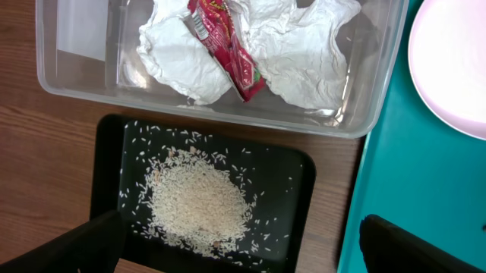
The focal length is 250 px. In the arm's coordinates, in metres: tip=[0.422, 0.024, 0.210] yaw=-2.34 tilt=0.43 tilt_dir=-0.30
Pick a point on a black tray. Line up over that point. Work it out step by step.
Black tray: pixel (279, 163)
Spot straight below the gripper: (277, 151)
Offset right in the picture ≈ 0.003 m
Offset up in the picture ≈ -0.014 m
Picture right, in the arm's axes = (cos(yaw), sin(yaw)) = (cos(-2.34), sin(-2.34)) = (-0.696, -0.718)
Picture up, in the arm's axes = (-sin(yaw), cos(yaw)) = (0.718, -0.696)
Move = offset right × picture right + offset up × picture up = 0.003 × (-0.696, -0.718) + (-0.014) × (0.718, -0.696) = (-0.012, 0.008) m
Target = tip + move = (0.422, 0.024) + (-0.012, 0.008) = (0.410, 0.032) m
Length of the move = √((-0.012)² + 0.008²) = 0.014 m
Already lined up (within 0.02 m)? 0.014 < 0.02, so yes
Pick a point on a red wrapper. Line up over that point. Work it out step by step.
Red wrapper: pixel (213, 22)
Spot straight below the gripper: (277, 151)
Offset right in the picture ≈ -0.069 m
Offset up in the picture ≈ 0.145 m
Picture right, in the arm's axes = (cos(yaw), sin(yaw)) = (cos(-2.34), sin(-2.34)) = (-0.696, -0.718)
Picture up, in the arm's axes = (-sin(yaw), cos(yaw)) = (0.718, -0.696)
Move = offset right × picture right + offset up × picture up = -0.069 × (-0.696, -0.718) + 0.145 × (0.718, -0.696) = (0.152, -0.051) m
Target = tip + move = (0.422, 0.024) + (0.152, -0.051) = (0.574, -0.027) m
Length of the move = √(0.152² + (-0.051)²) = 0.160 m
Already lined up (within 0.02 m)? 0.160 ≥ 0.02, so no
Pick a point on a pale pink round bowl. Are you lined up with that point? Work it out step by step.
Pale pink round bowl: pixel (448, 34)
Spot straight below the gripper: (277, 151)
Offset right in the picture ≈ 0.170 m
Offset up in the picture ≈ 0.127 m
Picture right, in the arm's axes = (cos(yaw), sin(yaw)) = (cos(-2.34), sin(-2.34)) = (-0.696, -0.718)
Picture up, in the arm's axes = (-sin(yaw), cos(yaw)) = (0.718, -0.696)
Move = offset right × picture right + offset up × picture up = 0.170 × (-0.696, -0.718) + 0.127 × (0.718, -0.696) = (-0.027, -0.210) m
Target = tip + move = (0.422, 0.024) + (-0.027, -0.210) = (0.395, -0.186) m
Length of the move = √((-0.027)² + (-0.210)²) = 0.212 m
Lined up (within 0.02 m)? 0.212 ≥ 0.02, so no
